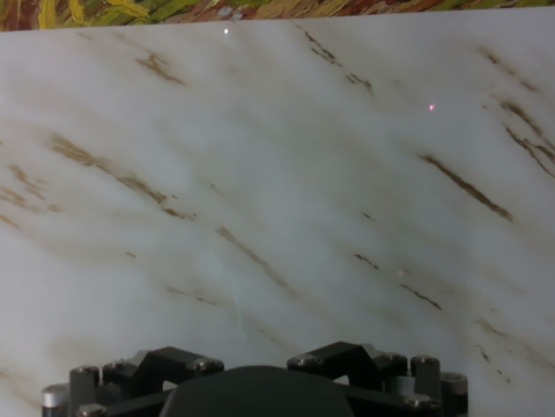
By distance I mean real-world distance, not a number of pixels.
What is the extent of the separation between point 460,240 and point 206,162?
0.218 m

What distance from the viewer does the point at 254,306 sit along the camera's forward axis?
426mm

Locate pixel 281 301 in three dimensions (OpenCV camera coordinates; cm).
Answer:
(0.3, 7.6, 42.7)

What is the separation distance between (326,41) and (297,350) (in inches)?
9.96

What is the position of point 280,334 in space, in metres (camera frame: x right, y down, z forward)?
(0.002, 0.102, 0.427)

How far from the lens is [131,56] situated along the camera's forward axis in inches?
16.48

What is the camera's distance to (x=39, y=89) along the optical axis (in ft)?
1.364

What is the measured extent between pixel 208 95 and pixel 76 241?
0.159 m

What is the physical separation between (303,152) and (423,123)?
3.99 inches

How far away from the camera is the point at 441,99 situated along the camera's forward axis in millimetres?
432

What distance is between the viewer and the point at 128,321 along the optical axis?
0.421 m

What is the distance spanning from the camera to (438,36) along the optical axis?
0.432m

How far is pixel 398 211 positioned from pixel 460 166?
6.3cm

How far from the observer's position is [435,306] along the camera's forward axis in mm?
433

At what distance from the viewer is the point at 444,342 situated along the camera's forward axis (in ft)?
1.421

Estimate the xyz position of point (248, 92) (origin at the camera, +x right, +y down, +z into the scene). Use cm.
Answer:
(-2.4, -9.5, 42.4)

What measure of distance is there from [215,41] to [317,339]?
25.6 centimetres

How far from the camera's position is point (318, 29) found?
0.427 metres
